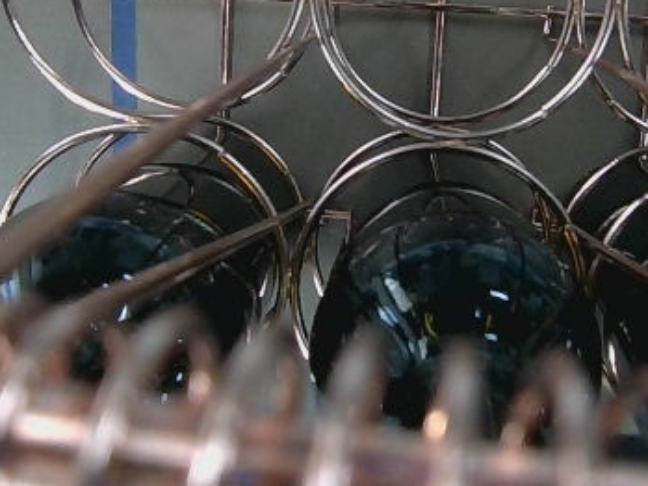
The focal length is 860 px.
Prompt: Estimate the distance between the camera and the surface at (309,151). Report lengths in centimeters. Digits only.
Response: 35.8

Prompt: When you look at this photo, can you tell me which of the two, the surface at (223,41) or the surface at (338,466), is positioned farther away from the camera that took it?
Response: surface at (223,41)

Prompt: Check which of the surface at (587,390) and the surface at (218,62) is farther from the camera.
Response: surface at (218,62)

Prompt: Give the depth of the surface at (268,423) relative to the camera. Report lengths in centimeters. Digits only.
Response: 12.8

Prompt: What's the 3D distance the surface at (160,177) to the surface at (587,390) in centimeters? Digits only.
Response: 12.5

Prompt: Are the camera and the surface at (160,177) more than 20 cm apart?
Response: Yep.

